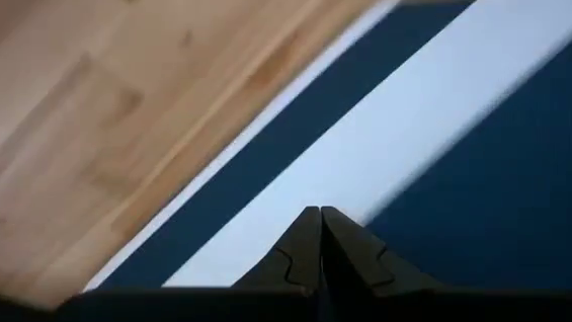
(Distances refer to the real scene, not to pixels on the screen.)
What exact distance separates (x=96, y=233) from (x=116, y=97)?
0.111m

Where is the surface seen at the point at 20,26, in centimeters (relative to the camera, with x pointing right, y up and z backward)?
(-15.0, 7.6, -18.8)

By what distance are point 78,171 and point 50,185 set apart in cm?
2.0

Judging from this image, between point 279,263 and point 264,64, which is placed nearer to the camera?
point 279,263

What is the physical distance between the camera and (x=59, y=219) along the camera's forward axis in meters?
0.242

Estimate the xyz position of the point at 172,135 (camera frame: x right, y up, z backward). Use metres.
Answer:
(-0.086, 0.020, -0.251)

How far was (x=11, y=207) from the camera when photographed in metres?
0.225

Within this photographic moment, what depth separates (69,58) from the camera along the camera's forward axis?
0.668 feet

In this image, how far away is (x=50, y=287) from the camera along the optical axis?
0.261 metres

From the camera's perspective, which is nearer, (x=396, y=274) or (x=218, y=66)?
(x=396, y=274)

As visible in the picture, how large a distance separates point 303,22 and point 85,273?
269mm

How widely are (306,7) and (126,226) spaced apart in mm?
224

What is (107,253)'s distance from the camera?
0.270 metres

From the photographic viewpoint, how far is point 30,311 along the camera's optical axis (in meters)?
0.262

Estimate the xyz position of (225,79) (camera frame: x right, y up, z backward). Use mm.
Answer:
(-46, 61, -249)

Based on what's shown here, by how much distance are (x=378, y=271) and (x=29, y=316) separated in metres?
0.315

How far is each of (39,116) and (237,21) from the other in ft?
0.471

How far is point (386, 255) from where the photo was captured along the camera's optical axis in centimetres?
7.0

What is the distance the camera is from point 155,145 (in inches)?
9.77

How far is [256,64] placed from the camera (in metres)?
0.255
